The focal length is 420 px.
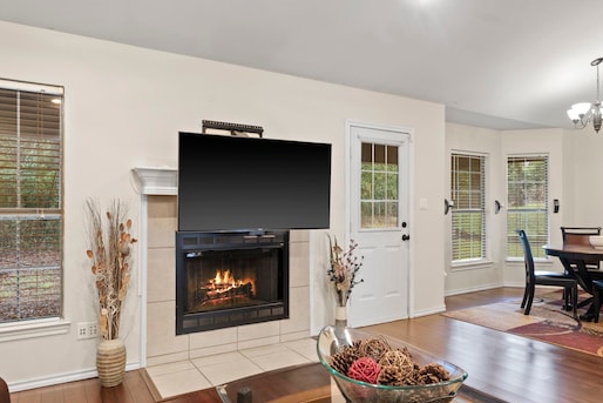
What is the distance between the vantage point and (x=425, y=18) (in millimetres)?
3427

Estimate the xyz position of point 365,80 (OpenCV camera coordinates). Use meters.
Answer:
(0.64, -1.20, 4.15)

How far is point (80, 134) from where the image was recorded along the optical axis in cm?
296

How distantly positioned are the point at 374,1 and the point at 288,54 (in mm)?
826

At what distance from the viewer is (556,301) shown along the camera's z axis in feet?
18.0

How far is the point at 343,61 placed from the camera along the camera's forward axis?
379 cm

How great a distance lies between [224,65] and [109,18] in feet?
3.14

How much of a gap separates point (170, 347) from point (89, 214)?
120cm

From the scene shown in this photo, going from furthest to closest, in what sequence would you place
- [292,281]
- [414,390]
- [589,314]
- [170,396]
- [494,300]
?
1. [494,300]
2. [589,314]
3. [292,281]
4. [170,396]
5. [414,390]

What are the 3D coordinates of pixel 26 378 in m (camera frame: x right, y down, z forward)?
(-1.85, 1.19, 2.79)

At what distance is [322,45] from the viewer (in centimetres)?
351

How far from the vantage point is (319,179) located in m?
3.39

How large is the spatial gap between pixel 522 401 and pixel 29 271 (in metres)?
3.37

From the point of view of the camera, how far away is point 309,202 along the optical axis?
3368mm

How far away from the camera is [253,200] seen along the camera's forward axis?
3120mm

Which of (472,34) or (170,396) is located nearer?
(170,396)

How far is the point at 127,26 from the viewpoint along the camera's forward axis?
9.66 ft

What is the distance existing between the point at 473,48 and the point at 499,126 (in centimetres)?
268

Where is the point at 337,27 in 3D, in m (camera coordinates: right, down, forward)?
(0.29, -1.39, 3.34)

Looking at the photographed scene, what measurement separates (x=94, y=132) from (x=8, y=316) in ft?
4.53

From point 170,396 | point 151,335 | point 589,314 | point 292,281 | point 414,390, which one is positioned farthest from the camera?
point 589,314

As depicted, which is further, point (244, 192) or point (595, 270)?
point (595, 270)

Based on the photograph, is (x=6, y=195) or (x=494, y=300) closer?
(x=6, y=195)
